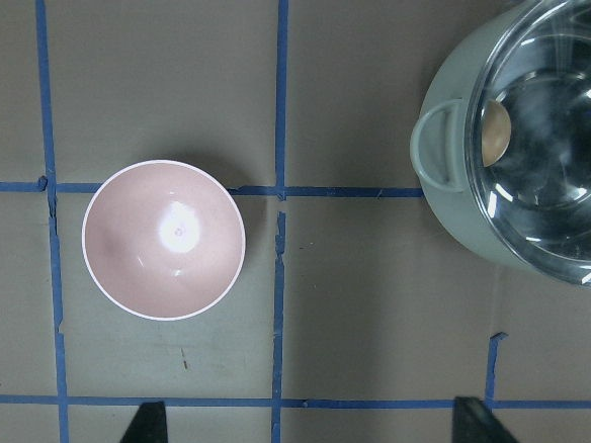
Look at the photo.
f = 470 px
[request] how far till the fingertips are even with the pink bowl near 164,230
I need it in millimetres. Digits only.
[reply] 333
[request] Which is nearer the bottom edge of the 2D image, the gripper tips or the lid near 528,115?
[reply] the gripper tips
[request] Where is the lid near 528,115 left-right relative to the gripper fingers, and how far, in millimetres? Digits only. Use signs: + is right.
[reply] +235
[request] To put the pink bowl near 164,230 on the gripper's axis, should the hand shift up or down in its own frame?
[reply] up
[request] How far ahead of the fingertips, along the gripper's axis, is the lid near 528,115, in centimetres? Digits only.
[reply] 30
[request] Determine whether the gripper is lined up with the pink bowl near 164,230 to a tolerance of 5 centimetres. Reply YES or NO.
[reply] NO
